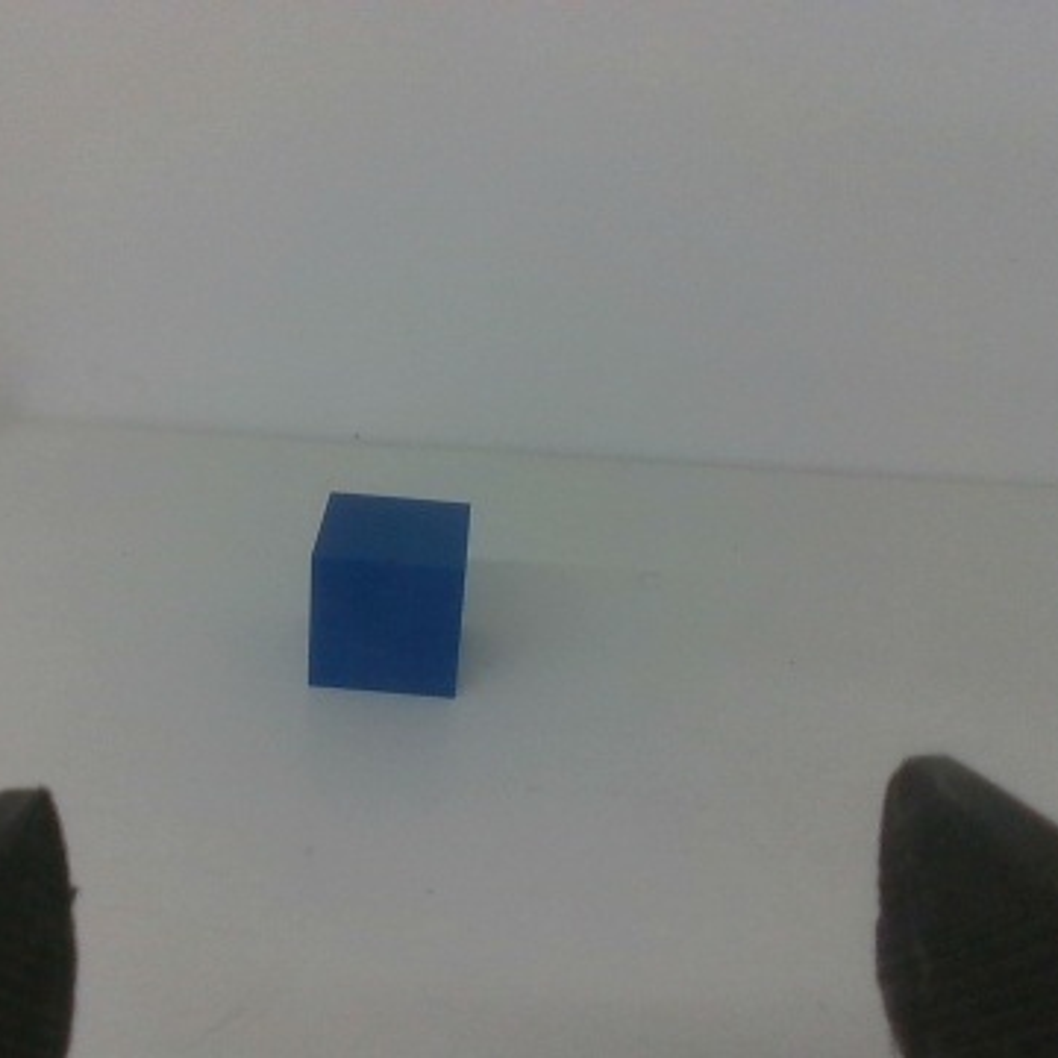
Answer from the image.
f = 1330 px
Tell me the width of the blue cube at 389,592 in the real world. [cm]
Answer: 5.2 centimeters.
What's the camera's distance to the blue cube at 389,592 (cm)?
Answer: 44.1 centimeters.
